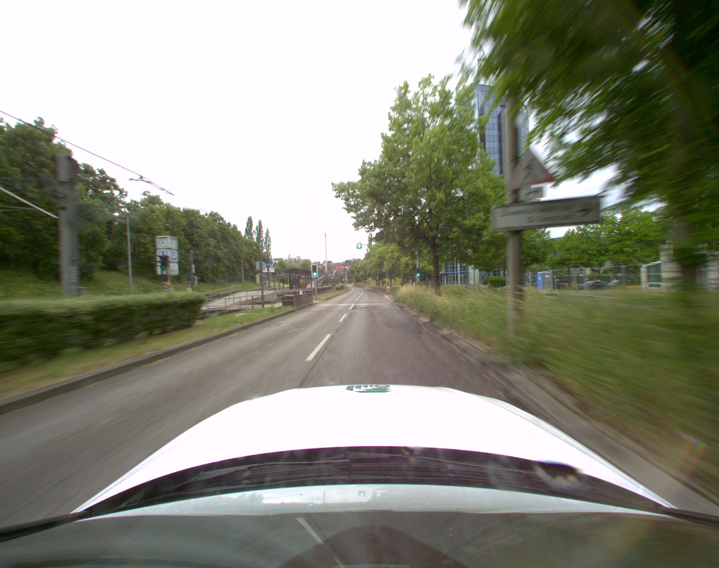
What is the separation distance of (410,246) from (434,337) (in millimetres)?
9968

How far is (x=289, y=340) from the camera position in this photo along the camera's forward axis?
7968 millimetres

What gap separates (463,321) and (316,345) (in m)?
3.89

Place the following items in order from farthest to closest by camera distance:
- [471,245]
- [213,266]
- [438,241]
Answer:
[213,266] > [438,241] > [471,245]

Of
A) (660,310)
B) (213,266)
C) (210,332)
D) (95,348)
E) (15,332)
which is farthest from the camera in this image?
(213,266)

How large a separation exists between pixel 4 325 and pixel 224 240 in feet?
234

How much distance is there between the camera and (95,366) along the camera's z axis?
16.3 ft

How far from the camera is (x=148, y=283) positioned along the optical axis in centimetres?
3933

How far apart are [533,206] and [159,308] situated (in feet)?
33.6

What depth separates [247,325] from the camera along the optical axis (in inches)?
404

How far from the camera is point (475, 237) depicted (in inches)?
461

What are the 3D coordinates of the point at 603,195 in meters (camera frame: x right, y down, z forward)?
(4.43, -1.60, 4.99)

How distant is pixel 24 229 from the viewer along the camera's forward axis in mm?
24998

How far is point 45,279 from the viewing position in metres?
26.6

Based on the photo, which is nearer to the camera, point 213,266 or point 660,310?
point 660,310

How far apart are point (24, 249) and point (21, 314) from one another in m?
34.0

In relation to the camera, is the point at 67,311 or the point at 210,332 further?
the point at 210,332

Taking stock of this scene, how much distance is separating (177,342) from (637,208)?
9522 mm

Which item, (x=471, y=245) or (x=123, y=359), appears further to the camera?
(x=471, y=245)

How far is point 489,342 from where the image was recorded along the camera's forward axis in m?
5.59

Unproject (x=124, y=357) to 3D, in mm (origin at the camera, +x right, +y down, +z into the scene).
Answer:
(-4913, 1528, 5508)

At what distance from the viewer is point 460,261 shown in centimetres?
1544

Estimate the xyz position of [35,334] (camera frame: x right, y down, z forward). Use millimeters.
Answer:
(-6420, 994, 5253)
